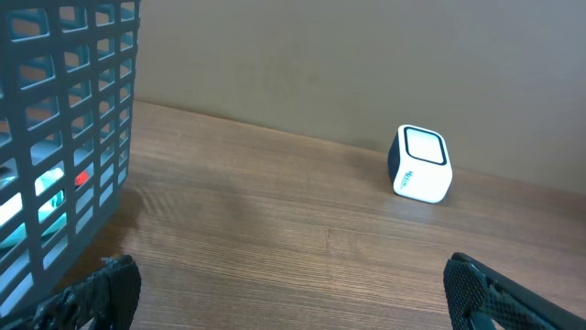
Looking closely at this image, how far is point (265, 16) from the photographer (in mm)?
523

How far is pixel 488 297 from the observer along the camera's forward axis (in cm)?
7.3

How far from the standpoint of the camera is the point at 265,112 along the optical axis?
615mm

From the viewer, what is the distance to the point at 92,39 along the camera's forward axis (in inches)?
7.68

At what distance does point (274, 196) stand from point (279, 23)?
0.315 metres

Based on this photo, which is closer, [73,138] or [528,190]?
[73,138]

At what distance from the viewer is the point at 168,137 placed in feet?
1.653

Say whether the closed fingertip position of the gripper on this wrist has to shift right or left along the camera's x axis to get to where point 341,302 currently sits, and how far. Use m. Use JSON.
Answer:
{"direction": "right", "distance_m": 0.049}

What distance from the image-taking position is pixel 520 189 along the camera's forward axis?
635 mm

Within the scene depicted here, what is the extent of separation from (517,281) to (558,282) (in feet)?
0.227

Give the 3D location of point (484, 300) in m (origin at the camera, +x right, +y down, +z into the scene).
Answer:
(0.048, 0.034, 0.074)

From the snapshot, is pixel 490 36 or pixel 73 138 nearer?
pixel 73 138

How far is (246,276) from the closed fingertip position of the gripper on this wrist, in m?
0.224

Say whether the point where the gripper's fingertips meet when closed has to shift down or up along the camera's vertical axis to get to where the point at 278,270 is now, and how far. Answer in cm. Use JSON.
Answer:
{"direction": "down", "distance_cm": 7.8}

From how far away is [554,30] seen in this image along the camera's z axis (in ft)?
1.706

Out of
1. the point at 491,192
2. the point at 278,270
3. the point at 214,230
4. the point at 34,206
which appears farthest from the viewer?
the point at 491,192

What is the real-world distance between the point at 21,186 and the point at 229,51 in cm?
45.5

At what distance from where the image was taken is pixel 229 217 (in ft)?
1.207

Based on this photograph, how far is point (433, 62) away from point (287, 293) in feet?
1.617

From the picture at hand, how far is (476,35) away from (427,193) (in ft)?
0.989

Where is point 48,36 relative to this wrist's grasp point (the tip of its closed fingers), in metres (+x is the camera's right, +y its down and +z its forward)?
(-0.128, -0.102, 0.059)

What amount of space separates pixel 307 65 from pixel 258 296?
0.426 metres

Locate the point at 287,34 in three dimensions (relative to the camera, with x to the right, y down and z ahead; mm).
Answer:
(-11, -238, 537)

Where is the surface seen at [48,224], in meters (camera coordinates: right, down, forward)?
(-0.165, 0.039, 0.198)

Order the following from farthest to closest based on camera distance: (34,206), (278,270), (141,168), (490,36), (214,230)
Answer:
(490,36) → (141,168) → (214,230) → (278,270) → (34,206)

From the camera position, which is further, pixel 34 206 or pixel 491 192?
pixel 491 192

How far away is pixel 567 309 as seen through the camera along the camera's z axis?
356 mm
